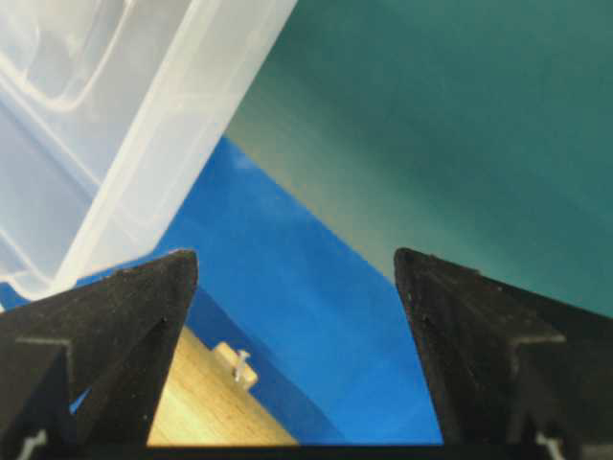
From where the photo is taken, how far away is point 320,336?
341 mm

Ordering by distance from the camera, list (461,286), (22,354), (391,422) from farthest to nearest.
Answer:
(391,422)
(461,286)
(22,354)

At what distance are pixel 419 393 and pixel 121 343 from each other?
248 millimetres

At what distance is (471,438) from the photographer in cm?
11.4

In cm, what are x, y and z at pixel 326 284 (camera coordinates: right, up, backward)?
(1.3, -2.6, -35.6)

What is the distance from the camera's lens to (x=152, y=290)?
12.3 centimetres

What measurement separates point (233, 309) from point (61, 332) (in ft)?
0.832

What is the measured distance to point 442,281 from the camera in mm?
124

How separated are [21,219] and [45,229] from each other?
1.3cm

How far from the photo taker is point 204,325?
0.343m

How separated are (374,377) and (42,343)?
261 millimetres

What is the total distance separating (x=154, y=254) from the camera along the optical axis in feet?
1.189

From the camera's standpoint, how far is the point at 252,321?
34.4cm

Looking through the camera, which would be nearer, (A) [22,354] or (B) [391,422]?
(A) [22,354]

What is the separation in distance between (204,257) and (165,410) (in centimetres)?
10.9

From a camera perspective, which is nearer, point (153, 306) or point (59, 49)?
point (153, 306)

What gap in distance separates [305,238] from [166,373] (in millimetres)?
237

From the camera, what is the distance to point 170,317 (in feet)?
0.449

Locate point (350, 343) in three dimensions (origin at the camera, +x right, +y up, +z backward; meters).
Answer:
(0.026, -0.057, -0.340)

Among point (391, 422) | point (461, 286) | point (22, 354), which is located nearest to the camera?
point (22, 354)

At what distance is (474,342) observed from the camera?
0.107 metres

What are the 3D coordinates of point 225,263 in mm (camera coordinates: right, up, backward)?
(-44, -14, -360)

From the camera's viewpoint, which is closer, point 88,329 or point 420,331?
point 88,329
